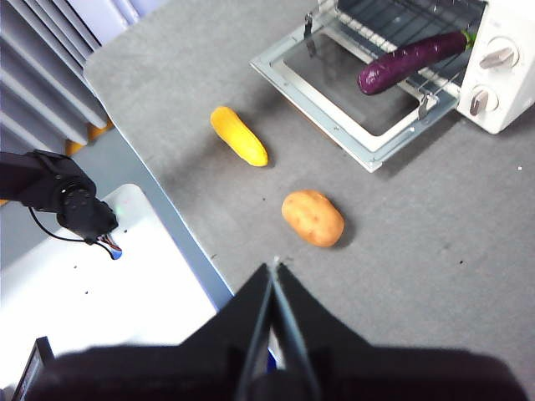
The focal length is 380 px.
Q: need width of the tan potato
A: 2.3 inches
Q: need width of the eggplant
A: 1.4 inches
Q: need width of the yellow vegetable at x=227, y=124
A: 1.5 inches
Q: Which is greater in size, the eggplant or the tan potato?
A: the eggplant
